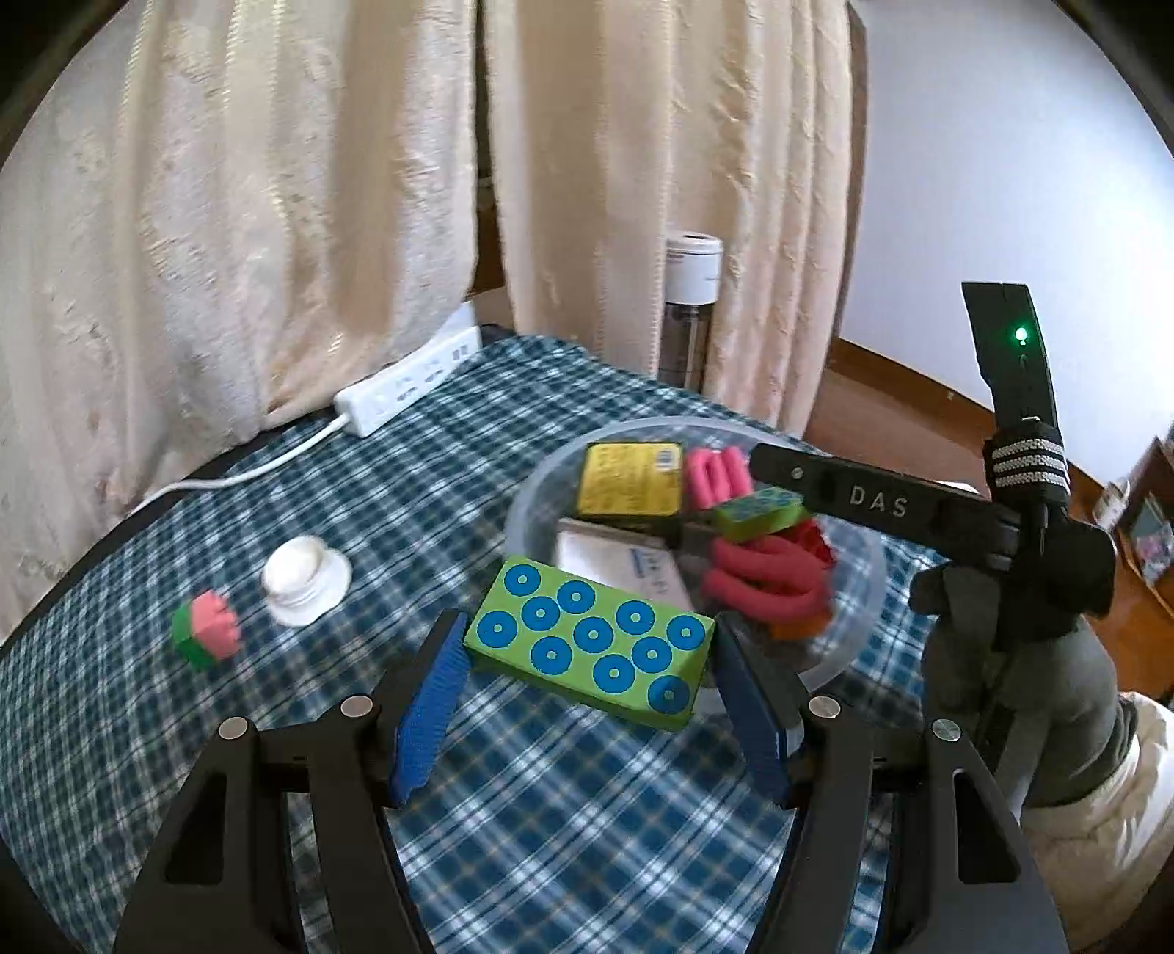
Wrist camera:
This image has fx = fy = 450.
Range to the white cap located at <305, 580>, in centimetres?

Approximately 23.5 centimetres.

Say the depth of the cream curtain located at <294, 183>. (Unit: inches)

Roughly 11.3 inches.

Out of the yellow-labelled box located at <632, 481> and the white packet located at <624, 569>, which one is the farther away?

The more distant is the yellow-labelled box.

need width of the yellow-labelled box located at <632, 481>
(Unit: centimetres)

6.2 centimetres wide.

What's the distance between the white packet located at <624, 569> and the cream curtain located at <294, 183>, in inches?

Looks like 18.2 inches.

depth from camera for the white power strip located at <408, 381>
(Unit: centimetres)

It's about 41.4 centimetres away.

